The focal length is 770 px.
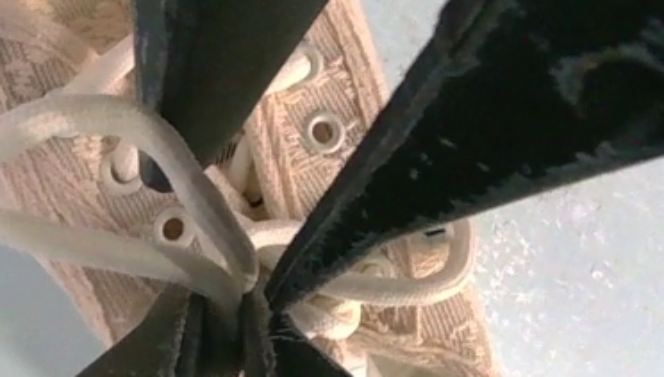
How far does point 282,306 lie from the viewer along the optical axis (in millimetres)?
121

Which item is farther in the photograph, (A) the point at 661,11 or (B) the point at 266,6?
(B) the point at 266,6

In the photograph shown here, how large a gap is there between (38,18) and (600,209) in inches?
8.26

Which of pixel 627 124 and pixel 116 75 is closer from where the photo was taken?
pixel 627 124

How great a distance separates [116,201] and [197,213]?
3.2cm

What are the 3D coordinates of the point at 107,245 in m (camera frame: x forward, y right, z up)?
(0.116, -0.035, -0.009)

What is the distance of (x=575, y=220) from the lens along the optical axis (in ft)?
0.898

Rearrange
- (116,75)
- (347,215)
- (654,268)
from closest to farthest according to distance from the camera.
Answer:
(347,215) < (116,75) < (654,268)

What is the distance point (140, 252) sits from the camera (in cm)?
11.8

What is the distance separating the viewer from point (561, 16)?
0.170ft

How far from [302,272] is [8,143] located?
0.044 meters

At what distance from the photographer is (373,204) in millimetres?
86

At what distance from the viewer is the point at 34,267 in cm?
18.4

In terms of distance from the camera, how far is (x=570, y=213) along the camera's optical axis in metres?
0.272

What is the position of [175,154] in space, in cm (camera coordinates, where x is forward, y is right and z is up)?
(10.5, -2.2, 0.5)

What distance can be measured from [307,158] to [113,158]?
0.039 metres

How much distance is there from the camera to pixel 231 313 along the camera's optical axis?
122mm

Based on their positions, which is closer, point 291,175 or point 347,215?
point 347,215

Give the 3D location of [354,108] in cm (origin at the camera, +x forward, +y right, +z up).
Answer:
(16.2, 0.4, 1.7)

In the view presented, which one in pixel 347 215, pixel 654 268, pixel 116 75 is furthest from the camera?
pixel 654 268

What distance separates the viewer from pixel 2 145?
99mm

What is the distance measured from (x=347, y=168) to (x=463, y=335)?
88 millimetres

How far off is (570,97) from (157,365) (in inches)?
2.35
